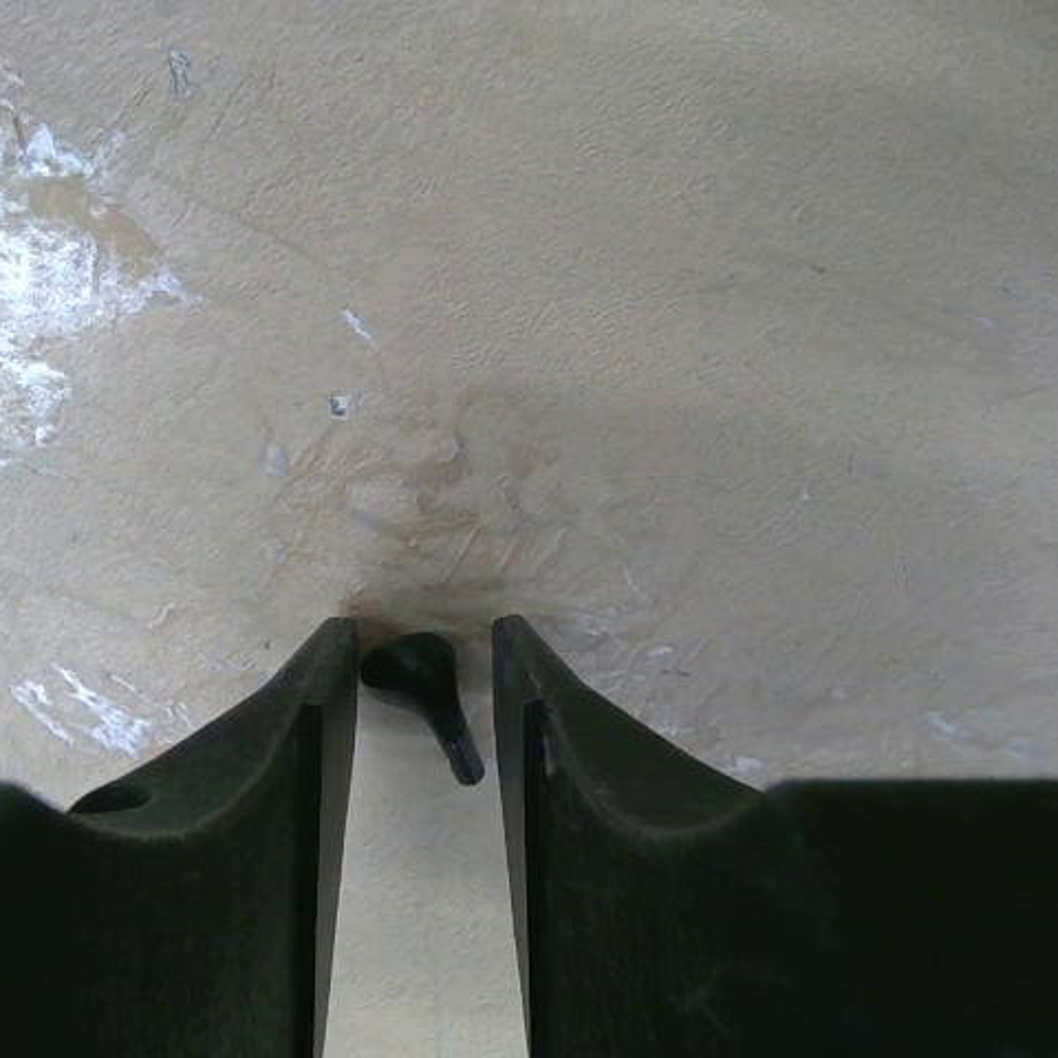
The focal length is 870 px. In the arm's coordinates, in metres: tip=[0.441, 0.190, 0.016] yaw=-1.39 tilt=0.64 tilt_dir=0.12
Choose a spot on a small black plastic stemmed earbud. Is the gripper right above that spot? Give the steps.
Small black plastic stemmed earbud: pixel (408, 671)
Where the gripper would land: (423, 624)
Error right in the picture ≈ -0.002 m
Error up in the picture ≈ -0.008 m
Picture right, in the arm's axes = (cos(yaw), sin(yaw)) = (cos(-1.39), sin(-1.39)) = (0.180, -0.984)
Picture up, in the arm's axes = (-sin(yaw), cos(yaw)) = (0.984, 0.180)
Move = error right · picture right + error up · picture up = -0.002 · (0.180, -0.984) + (-0.008) · (0.984, 0.180) = (-0.008, 0.001) m
Target = tip + move = (0.441, 0.190) + (-0.008, 0.001) = (0.433, 0.191) m
Length of the move = √((-0.008)² + 0.001²) = 0.008 m
Lined up (within 0.02 m)? 0.008 < 0.02, so yes
